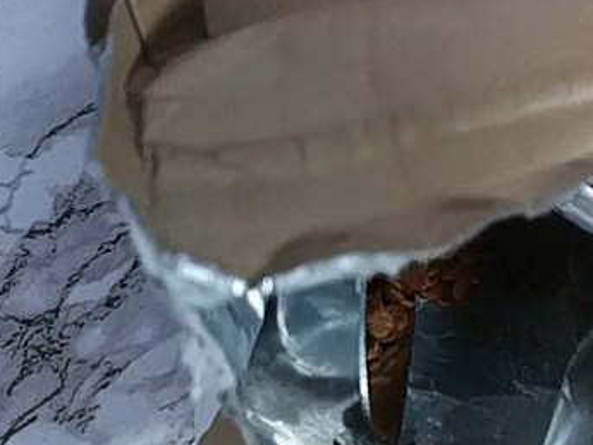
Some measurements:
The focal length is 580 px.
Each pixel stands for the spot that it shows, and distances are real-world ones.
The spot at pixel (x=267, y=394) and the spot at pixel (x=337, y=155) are 2.7 inches apart.
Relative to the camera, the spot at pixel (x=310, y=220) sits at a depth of 1.9 inches.
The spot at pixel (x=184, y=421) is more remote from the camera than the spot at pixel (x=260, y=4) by 3.4 inches.
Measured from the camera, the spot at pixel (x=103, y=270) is 6.2 inches away.
